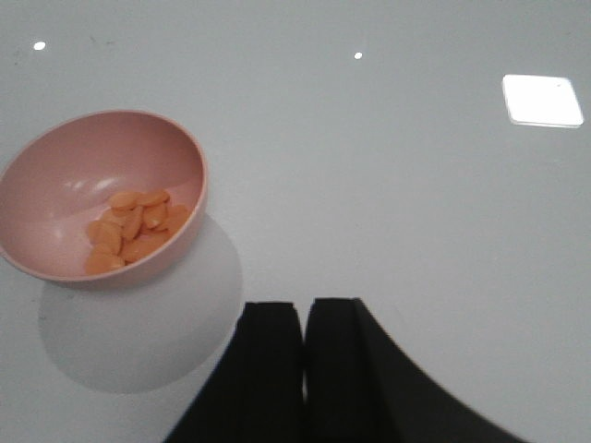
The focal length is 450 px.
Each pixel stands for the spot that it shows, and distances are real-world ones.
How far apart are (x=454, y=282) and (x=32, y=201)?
292 millimetres

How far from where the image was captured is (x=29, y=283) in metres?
0.31

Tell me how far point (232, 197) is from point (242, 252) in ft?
0.17

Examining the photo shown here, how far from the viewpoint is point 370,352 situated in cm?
9.4

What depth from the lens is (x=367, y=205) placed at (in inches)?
13.78

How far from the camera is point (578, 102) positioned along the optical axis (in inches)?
16.17

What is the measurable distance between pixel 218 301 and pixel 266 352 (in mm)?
215

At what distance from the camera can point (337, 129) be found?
39.5 cm

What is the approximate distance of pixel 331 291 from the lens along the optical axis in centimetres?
30.9

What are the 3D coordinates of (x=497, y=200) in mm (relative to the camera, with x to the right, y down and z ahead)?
(157, -8, 351)

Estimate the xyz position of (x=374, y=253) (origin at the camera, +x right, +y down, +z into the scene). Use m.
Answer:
(0.059, 0.031, 0.326)

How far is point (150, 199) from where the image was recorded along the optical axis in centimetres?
33.2

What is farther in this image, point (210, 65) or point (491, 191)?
point (210, 65)

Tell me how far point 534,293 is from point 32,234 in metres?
0.34

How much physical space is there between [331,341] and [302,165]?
0.28m

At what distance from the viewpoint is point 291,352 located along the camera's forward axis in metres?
0.10

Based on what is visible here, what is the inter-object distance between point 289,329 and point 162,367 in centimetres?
20.5

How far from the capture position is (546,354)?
0.28 meters

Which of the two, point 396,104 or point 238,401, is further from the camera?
point 396,104

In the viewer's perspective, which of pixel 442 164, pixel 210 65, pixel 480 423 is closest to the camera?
pixel 480 423

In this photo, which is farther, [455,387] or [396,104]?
[396,104]

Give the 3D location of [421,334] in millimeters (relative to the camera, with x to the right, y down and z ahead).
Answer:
(82, 79, 292)

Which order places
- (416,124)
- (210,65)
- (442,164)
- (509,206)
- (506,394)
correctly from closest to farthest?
(506,394) < (509,206) < (442,164) < (416,124) < (210,65)
